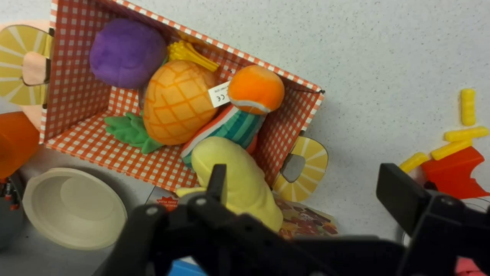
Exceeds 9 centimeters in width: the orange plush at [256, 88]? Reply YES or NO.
NO

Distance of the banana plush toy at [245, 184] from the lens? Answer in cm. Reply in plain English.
Around 26.8 centimeters.

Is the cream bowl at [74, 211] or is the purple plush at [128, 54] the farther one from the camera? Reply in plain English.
The cream bowl lies farther out.

